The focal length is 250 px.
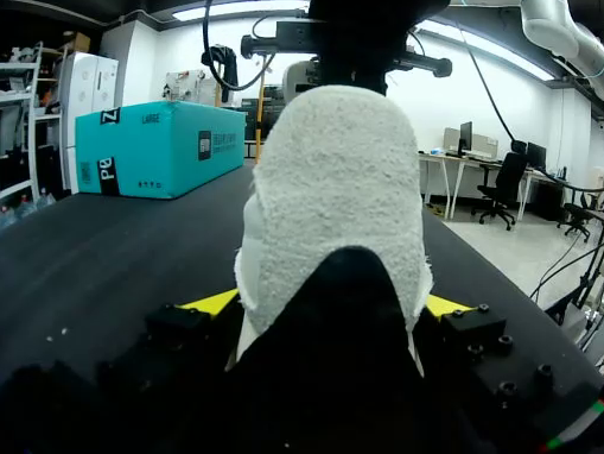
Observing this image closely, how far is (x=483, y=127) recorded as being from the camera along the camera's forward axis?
2.732 metres

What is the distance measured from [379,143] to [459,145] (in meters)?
3.353

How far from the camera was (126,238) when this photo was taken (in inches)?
8.94

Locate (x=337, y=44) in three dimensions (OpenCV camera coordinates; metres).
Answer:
(0.019, -0.107, 0.118)

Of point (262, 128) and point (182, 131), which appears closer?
point (182, 131)

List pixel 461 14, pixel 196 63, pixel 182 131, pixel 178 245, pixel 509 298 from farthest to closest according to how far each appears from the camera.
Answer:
pixel 196 63 > pixel 461 14 > pixel 182 131 > pixel 178 245 > pixel 509 298

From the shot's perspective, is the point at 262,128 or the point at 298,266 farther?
the point at 262,128

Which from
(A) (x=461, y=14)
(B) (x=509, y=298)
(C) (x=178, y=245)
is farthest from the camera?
(A) (x=461, y=14)

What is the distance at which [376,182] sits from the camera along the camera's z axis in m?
0.076

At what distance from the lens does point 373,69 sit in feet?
0.427

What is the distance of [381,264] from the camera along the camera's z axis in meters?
0.073

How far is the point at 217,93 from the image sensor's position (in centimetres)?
229.0

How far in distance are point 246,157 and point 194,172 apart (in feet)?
9.390

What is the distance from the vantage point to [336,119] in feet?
0.246

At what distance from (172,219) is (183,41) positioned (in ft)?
12.448

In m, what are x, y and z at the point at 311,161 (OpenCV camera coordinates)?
(0.003, -0.021, 0.077)

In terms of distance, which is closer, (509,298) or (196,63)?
(509,298)

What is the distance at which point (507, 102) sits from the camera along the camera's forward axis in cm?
246.3

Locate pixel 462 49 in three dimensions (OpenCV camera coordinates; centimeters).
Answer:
(224.6, -250.0, 232.8)

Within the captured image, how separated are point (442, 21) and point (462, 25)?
27.1 centimetres

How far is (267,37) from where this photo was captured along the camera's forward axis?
4.79 inches

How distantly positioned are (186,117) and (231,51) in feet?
7.876

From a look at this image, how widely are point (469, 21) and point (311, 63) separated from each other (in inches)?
138.52
